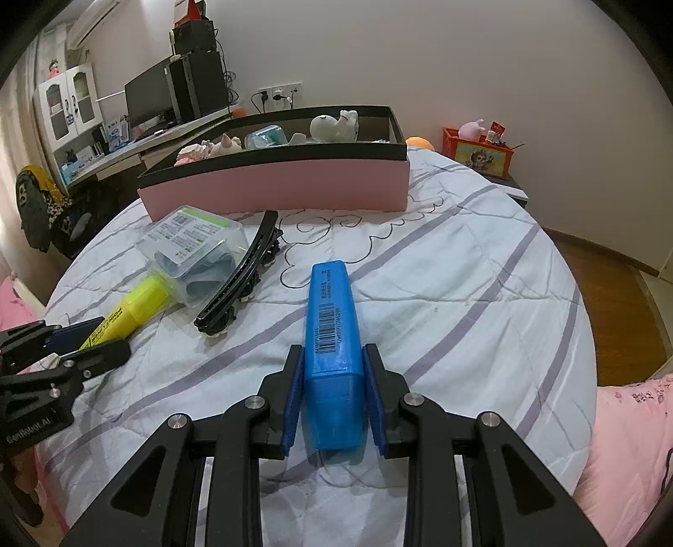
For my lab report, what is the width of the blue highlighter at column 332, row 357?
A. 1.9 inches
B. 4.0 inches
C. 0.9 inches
C
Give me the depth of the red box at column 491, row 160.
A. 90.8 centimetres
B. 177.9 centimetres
A
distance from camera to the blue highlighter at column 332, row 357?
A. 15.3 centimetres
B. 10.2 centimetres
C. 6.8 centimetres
B
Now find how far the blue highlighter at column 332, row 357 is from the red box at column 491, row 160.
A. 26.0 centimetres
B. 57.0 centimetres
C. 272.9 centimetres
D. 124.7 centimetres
D
